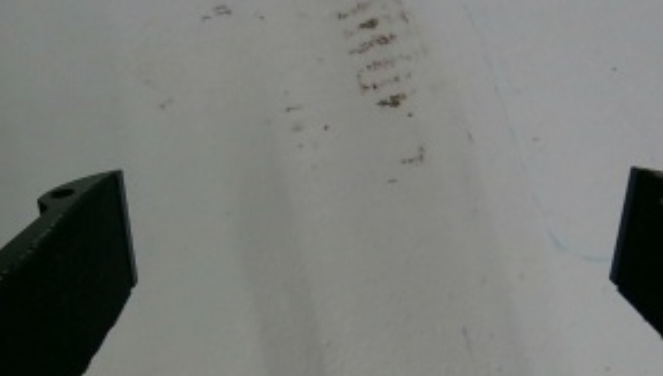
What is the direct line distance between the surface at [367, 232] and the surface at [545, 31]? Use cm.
Roughly 16.2cm.
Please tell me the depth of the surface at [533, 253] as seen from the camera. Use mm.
Roughly 279mm.
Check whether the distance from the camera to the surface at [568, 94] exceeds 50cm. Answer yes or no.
No.
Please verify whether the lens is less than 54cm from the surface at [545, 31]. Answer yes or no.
Yes.
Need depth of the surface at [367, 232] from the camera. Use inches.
Roughly 10.4in.
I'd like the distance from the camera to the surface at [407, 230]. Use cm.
Roughly 26.8cm.
